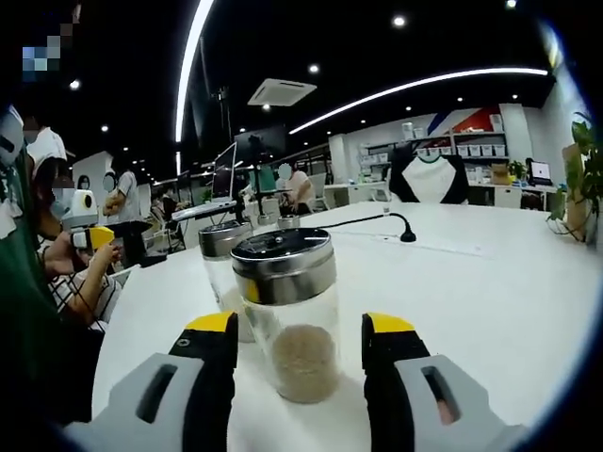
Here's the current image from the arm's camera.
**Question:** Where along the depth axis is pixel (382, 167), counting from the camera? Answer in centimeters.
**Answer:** About 535.7 centimeters

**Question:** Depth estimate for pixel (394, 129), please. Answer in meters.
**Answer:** About 4.744 meters

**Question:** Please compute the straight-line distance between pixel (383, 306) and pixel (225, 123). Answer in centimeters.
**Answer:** About 97.4 centimeters

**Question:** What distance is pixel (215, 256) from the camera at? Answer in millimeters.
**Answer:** About 158 millimeters

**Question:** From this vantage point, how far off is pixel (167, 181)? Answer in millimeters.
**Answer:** About 4619 millimeters

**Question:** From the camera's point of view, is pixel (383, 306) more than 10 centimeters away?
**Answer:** Yes

